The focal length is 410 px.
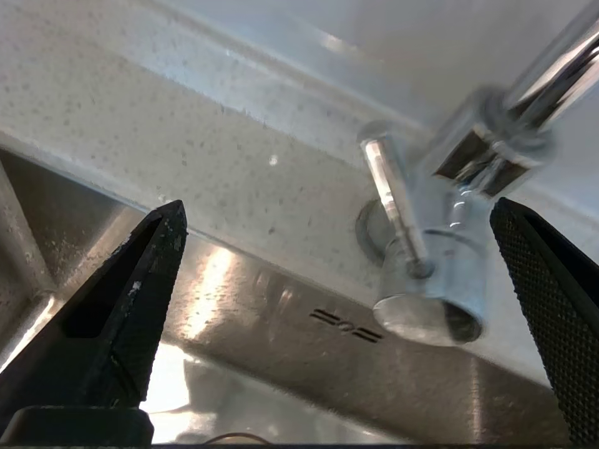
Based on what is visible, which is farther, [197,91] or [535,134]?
[197,91]

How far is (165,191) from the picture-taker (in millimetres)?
240

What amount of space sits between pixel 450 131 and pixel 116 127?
0.642 feet

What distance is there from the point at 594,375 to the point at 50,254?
36.7 centimetres

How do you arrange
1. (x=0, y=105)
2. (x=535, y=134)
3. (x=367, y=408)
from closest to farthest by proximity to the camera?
(x=535, y=134) < (x=0, y=105) < (x=367, y=408)

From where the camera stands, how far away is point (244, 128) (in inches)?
10.92

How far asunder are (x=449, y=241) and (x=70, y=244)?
0.273 metres

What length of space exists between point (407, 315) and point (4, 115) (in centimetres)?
24.8

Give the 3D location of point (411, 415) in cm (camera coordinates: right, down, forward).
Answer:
(10.4, 17.8, 37.0)

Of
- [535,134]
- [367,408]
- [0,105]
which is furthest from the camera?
[367,408]

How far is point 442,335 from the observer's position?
0.589 ft

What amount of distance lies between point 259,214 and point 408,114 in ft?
0.397

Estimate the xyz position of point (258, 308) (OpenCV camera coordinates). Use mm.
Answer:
(-30, 62, 297)

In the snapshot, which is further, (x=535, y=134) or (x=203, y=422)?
(x=203, y=422)

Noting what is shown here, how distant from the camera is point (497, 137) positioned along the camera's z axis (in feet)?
0.562

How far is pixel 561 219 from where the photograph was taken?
29.9 cm

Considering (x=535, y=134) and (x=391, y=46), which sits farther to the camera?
(x=391, y=46)

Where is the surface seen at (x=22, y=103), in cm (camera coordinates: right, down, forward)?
(-16.6, -7.3, 24.4)

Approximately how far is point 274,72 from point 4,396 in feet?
0.819

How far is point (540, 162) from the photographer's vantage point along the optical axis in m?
0.174

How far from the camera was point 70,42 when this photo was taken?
27.8 centimetres

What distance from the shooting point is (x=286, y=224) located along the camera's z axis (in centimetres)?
25.1

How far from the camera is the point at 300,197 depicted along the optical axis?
26.3cm
